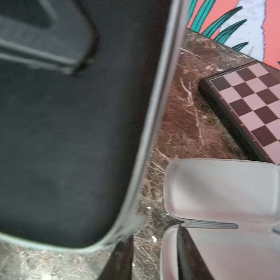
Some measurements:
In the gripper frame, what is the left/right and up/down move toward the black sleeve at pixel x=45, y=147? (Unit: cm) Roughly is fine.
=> left 4 centimetres / up 6 centimetres
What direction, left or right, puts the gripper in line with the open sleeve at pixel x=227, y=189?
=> right
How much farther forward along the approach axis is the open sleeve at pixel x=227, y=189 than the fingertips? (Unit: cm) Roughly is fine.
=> approx. 12 centimetres
